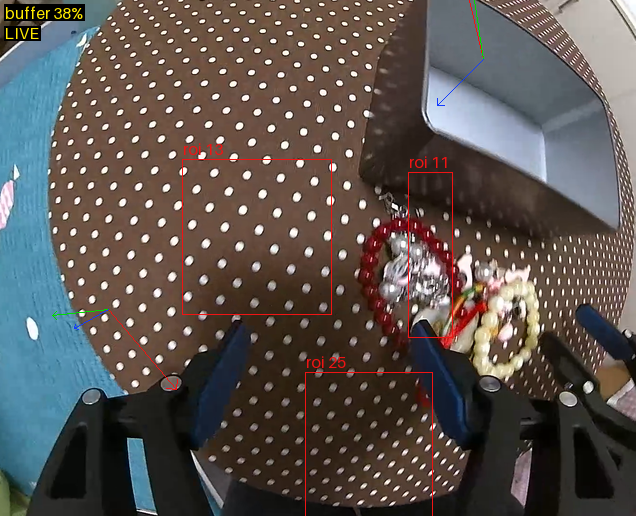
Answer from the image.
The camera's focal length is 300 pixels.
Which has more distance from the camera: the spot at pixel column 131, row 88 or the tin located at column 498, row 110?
tin located at column 498, row 110
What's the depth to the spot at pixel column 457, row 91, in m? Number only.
0.144
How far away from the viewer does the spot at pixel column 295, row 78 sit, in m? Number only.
0.128
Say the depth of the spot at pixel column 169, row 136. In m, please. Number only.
0.119
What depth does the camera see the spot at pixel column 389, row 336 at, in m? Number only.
0.135
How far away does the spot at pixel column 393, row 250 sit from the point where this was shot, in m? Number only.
0.135
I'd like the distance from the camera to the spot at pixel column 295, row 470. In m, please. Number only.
0.129
